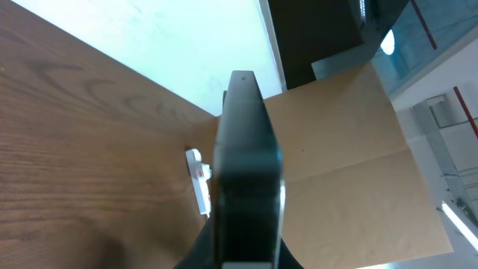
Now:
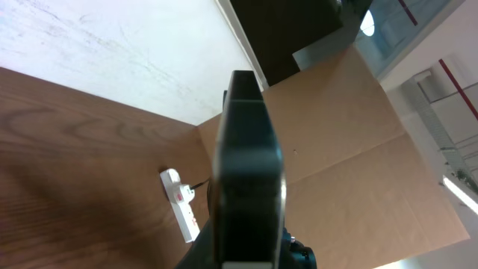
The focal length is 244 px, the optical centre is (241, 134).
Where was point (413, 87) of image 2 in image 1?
[424, 110]
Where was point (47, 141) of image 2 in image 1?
[111, 107]
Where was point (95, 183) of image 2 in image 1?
[140, 148]
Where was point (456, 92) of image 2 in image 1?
[467, 121]
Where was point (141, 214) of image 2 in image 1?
[169, 181]
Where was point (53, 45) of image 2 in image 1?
[128, 31]
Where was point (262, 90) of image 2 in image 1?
[280, 92]
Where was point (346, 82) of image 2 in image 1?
[360, 95]
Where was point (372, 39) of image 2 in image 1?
[390, 59]
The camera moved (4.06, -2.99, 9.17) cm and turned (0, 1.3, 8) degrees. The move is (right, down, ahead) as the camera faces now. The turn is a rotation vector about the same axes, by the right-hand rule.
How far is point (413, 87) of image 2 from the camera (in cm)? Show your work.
In image 1: (424, 110)
Lens distortion: small
Corrected for the turn = (424, 110) rotated by (0, -1.3, -8) degrees = (411, 86)
Disparity in x = 411 − 413 = -2 px, too small to triangulate
Depth ≈ 283.4 cm
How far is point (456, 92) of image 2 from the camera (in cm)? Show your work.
In image 1: (467, 121)
Lens distortion: small
Corrected for the turn = (467, 121) rotated by (0, -1.3, -8) degrees = (453, 91)
Disparity in x = 453 − 456 = -3 px, too small to triangulate
Depth ≈ 241.3 cm
